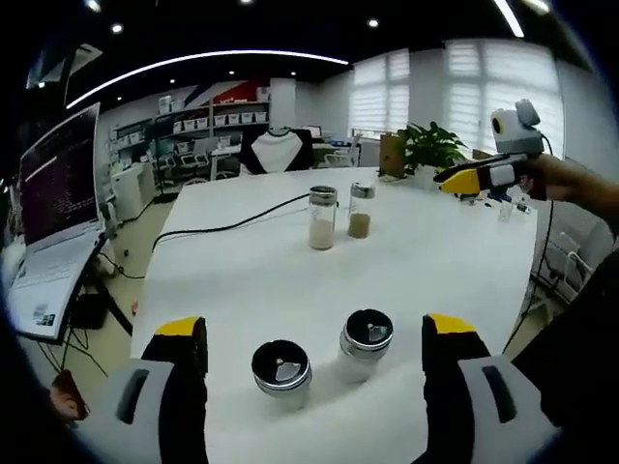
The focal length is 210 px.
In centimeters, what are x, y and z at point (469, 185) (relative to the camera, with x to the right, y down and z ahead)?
(16.9, -5.0, 17.4)

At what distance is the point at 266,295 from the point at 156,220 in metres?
2.82

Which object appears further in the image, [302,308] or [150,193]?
[150,193]

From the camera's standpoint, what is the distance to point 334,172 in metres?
1.14

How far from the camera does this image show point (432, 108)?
211.9 cm

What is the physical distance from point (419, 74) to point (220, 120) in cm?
410.7

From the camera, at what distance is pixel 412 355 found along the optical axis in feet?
0.66

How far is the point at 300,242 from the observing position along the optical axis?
0.45m

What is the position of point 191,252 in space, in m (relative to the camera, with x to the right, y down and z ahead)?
(-0.273, 0.049, 0.381)

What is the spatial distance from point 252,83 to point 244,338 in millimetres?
5416

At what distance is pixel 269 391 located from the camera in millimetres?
110

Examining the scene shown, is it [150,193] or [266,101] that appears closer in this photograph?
[150,193]

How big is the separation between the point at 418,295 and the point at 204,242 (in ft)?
1.50

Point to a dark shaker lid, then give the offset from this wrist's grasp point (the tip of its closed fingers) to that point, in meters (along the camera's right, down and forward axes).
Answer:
[281, 371], offset (-0.022, 0.049, -0.008)

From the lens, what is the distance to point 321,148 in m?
2.95

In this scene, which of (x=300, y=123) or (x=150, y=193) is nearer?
(x=150, y=193)

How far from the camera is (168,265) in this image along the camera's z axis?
1.100 ft

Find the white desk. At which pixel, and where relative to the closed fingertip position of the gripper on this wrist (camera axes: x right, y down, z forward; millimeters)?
(435, 261), offset (261, 17, 260)

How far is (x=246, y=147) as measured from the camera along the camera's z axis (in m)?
1.14
